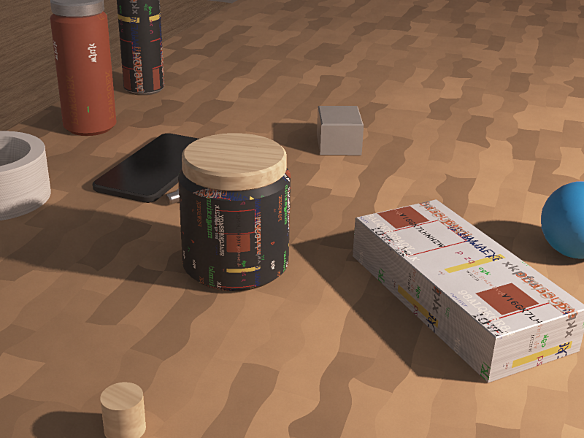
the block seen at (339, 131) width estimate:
0.05 m
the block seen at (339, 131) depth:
0.88 m
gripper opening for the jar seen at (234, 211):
0.09 m
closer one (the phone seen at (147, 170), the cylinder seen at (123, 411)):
the cylinder
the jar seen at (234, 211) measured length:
0.13 m
